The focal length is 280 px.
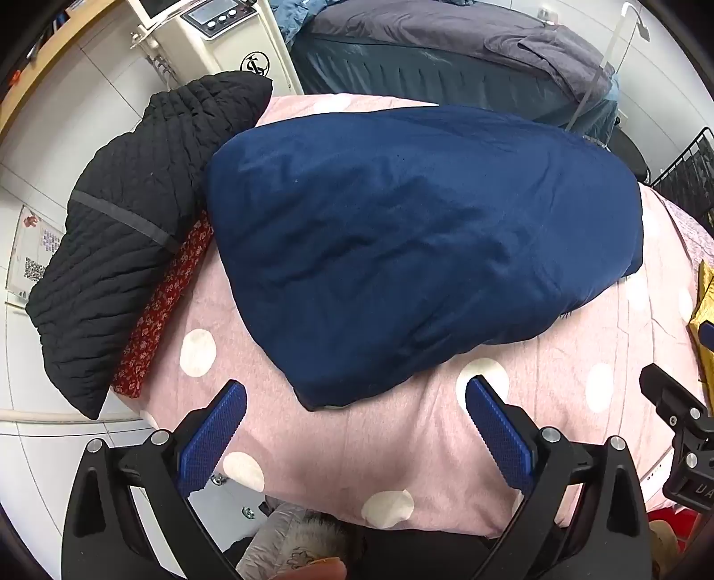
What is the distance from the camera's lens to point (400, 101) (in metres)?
0.426

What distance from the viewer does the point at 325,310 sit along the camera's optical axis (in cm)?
22.6

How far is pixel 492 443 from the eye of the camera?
0.263 ft

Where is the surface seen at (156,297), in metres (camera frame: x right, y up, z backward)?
(-0.279, 0.003, -0.311)

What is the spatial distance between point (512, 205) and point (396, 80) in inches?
43.44

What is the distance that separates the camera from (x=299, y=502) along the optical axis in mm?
275

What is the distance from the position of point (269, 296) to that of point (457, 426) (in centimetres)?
24.9

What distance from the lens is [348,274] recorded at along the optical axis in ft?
0.687

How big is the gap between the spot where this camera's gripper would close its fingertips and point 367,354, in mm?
90

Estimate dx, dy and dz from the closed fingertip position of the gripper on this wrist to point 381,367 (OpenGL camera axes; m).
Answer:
(0.022, -0.022, -0.094)

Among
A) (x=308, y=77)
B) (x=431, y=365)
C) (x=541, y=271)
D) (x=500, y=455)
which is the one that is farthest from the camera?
(x=308, y=77)

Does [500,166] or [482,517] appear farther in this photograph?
[482,517]

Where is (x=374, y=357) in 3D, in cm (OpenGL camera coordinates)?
(1.5, -4.6, -21.9)

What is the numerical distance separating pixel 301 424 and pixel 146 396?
0.284 metres

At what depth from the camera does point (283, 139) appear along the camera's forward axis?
7.78 inches

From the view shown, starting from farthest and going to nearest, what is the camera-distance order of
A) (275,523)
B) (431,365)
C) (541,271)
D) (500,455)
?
1. (275,523)
2. (431,365)
3. (541,271)
4. (500,455)

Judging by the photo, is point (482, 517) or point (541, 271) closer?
point (541, 271)

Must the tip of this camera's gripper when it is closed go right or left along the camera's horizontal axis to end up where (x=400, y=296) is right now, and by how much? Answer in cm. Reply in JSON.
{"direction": "right", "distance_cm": 3.2}

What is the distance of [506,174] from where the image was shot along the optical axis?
0.174 meters

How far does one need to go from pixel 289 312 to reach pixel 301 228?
0.253 ft

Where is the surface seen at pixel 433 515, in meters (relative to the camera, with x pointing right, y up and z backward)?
(0.095, -0.264, -0.248)

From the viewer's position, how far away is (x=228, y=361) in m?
0.333

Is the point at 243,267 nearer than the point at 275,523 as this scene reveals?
Yes

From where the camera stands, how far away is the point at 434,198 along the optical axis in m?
0.176

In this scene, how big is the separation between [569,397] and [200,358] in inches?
20.08

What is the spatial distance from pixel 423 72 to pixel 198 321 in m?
1.085

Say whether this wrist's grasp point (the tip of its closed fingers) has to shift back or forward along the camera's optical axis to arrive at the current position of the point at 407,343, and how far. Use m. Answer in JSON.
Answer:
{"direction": "forward", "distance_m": 0.079}
